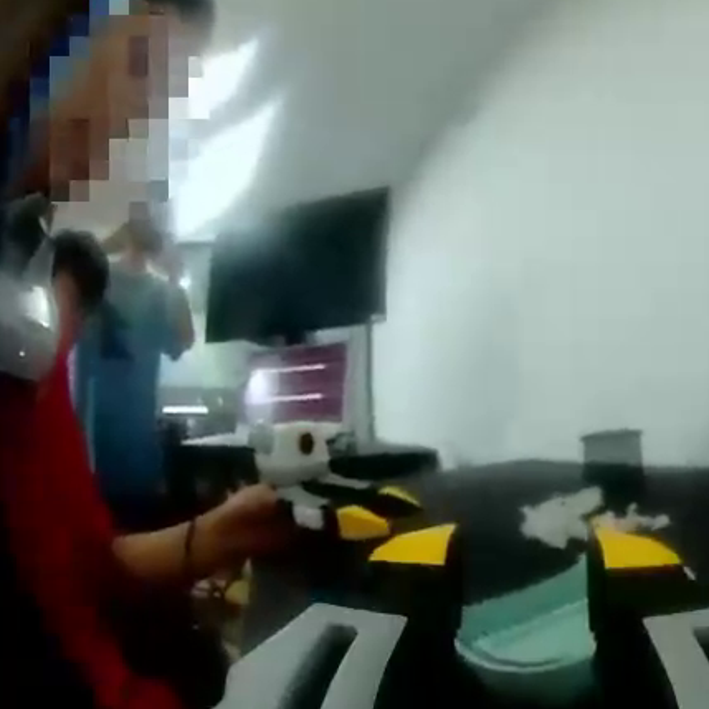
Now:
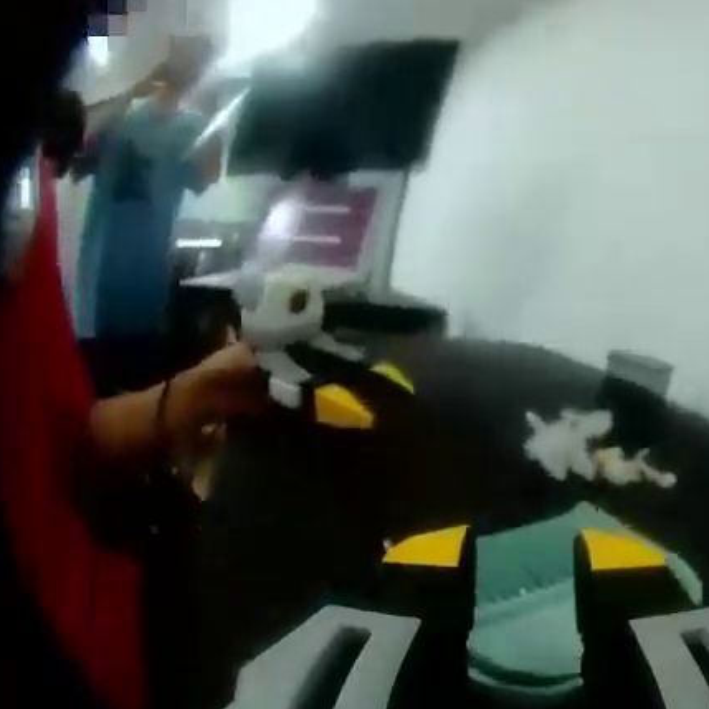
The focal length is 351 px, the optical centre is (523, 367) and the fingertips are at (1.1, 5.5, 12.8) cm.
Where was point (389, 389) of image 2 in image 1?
[398, 505]
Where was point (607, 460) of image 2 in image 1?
[602, 522]
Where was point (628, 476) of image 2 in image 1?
[621, 528]
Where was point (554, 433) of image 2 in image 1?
[546, 513]
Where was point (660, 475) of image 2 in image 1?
[652, 519]
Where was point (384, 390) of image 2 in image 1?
[394, 508]
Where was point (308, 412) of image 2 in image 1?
[332, 530]
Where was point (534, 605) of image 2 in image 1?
[546, 624]
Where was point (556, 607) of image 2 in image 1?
[567, 621]
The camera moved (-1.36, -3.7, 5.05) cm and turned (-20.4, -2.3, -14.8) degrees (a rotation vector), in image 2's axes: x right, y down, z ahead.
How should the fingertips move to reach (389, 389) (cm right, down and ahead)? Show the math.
Match in image 1: (398, 505)
Lens distortion: too large to triangulate
Estimated depth: about 27.5 cm
Right of the camera: about -11.1 cm
Down from the camera: about 1.8 cm
From the fingertips = (right, down, depth) - fingertips = (-11.1, 1.8, 27.5) - (1.1, 5.5, 12.8) = (-12.2, -3.7, 14.7) cm
Is that point where the fingertips would close? no
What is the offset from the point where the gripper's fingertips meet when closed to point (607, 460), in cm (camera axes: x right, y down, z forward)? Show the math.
Match in image 1: (602, 522)
Lens distortion: too large to triangulate
Estimated depth: about 32.8 cm
Right of the camera: about 8.2 cm
Down from the camera: about 9.1 cm
From the fingertips = (right, down, depth) - fingertips = (8.2, 9.1, 32.8) - (1.1, 5.5, 12.8) = (7.1, 3.6, 20.0) cm
Is that point where the fingertips would close? no
